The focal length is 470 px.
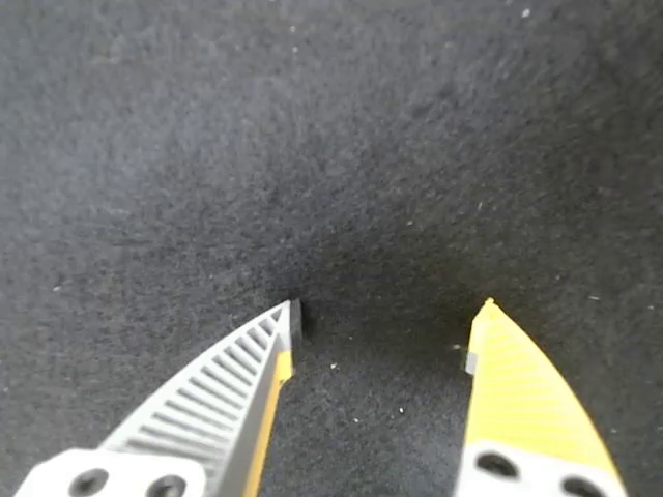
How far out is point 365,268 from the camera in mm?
89

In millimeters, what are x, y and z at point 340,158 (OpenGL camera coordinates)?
(2, 15, -79)

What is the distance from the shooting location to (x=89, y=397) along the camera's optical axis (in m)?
0.11

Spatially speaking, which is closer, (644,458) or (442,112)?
(442,112)

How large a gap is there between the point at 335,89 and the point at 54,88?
0.149 ft

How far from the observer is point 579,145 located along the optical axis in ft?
0.25

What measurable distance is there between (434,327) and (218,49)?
65 mm

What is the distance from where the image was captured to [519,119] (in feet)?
0.24

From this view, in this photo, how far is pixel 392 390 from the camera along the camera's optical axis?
0.10m

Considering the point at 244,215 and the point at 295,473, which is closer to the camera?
the point at 244,215

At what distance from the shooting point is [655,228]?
0.08 meters

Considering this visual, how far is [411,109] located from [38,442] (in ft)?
0.38

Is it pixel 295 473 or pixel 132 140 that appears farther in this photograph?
pixel 295 473

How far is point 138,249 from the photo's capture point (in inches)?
3.47

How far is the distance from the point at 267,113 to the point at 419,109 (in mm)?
24

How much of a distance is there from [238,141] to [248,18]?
0.061 ft

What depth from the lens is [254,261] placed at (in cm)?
8.9

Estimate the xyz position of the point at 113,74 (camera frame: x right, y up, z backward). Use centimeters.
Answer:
(-3.4, 2.8, -7.4)

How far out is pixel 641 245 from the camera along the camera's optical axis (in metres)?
0.09

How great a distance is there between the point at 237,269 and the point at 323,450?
0.05 meters

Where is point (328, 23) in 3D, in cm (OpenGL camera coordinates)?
(0.0, 3.3, -6.9)
